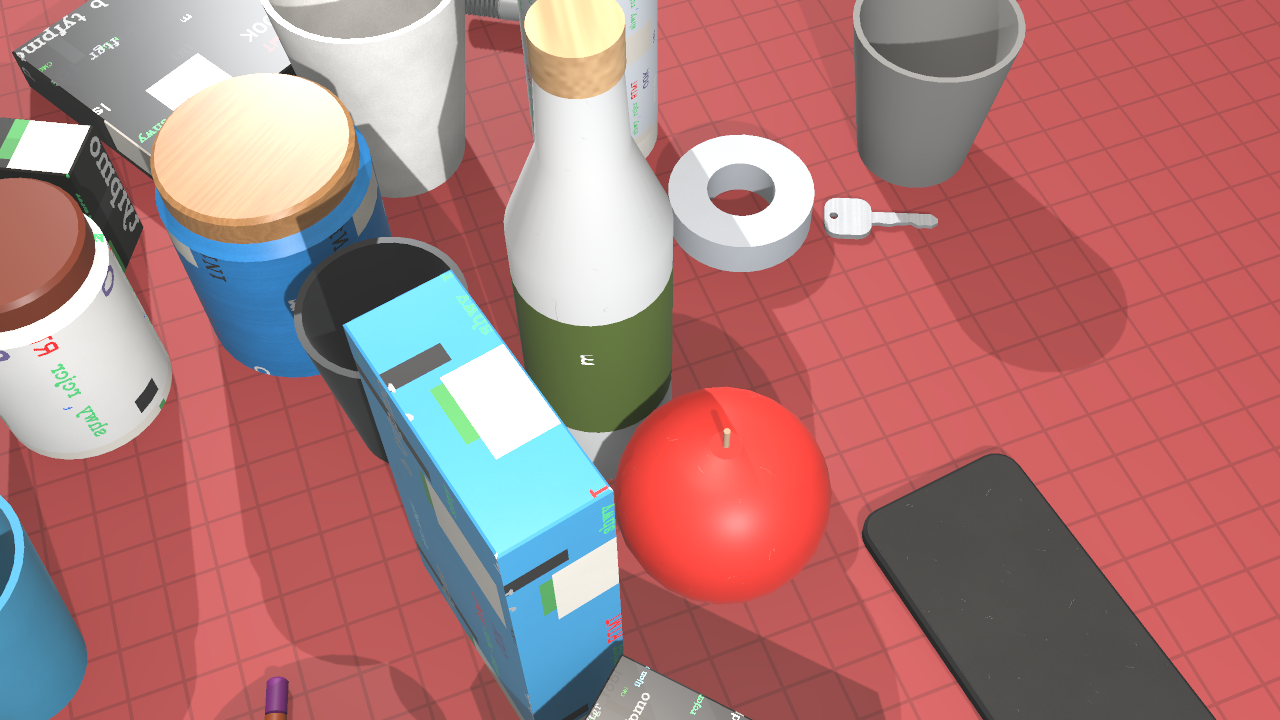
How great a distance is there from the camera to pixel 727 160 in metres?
0.663

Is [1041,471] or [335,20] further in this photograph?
[335,20]

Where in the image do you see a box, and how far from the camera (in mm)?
(495, 497), 392 mm

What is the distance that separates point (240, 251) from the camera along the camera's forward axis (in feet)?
1.784

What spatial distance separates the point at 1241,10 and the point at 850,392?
328 millimetres

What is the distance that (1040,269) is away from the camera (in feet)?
2.130

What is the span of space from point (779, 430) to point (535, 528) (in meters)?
0.157

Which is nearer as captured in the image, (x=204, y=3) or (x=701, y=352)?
(x=701, y=352)

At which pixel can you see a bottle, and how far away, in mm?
(590,236), 464 mm

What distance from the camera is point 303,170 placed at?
0.544m

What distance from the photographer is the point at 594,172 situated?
448 millimetres

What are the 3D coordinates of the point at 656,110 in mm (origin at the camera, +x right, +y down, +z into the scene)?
(8, -121, 679)

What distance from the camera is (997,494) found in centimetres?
57.6

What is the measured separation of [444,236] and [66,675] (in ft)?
0.841

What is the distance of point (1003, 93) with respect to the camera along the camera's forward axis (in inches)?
27.97

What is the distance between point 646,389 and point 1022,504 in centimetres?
16.5

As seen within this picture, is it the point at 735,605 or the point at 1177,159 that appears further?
the point at 1177,159

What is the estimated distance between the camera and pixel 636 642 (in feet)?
1.810

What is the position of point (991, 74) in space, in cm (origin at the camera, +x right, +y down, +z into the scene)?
(15.2, -12.4, 60.4)
